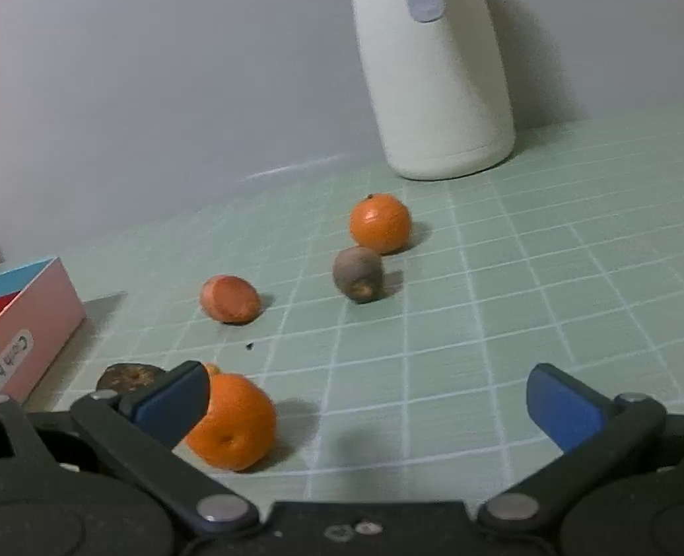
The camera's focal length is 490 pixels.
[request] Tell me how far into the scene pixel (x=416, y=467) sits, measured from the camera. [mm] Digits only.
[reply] 170
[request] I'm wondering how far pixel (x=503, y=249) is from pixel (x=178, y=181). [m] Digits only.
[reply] 0.459
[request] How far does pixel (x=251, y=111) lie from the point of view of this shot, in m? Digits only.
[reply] 0.553
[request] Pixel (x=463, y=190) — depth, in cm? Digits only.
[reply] 39.5
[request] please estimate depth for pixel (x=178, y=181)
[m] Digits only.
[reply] 0.609
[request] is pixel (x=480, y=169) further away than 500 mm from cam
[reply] no
